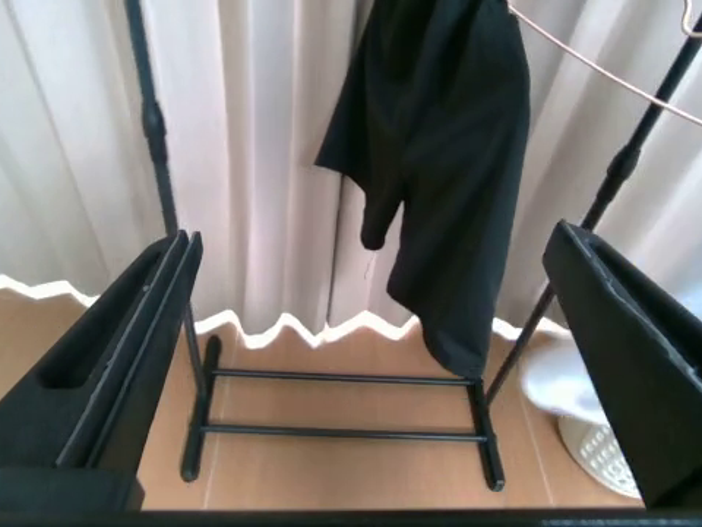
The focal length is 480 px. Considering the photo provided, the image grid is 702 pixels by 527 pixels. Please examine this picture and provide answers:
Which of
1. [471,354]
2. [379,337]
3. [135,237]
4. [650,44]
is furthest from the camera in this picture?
[379,337]

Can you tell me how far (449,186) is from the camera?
62.9 centimetres

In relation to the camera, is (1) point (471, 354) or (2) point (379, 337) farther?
(2) point (379, 337)

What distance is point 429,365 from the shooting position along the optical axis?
1466 millimetres

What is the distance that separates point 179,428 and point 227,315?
1.208 feet

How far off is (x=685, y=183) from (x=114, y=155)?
1.318 m

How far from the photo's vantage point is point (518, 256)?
1333 millimetres

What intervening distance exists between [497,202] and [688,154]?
2.593 ft

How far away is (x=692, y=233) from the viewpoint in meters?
1.228

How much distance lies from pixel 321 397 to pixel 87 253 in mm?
762

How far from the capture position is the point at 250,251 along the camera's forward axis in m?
1.213

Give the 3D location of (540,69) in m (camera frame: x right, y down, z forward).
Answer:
(0.365, -0.374, 0.926)

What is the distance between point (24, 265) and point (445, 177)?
127.3 centimetres

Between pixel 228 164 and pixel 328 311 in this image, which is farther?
pixel 328 311

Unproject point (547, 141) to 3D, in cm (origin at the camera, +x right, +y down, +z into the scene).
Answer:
(41.8, -26.0, 102.5)

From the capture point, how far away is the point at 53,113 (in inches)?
39.11

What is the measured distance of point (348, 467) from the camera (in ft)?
3.976

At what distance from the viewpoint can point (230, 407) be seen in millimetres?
1281

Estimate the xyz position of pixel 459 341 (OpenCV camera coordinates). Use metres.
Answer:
(0.141, 0.101, 0.621)

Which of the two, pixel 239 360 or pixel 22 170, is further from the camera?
pixel 239 360

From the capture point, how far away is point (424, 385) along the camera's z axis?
55.50 inches

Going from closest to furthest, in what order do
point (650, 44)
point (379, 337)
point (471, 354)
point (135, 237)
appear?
point (471, 354) < point (650, 44) < point (135, 237) < point (379, 337)

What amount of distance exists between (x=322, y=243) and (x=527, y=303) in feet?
2.234
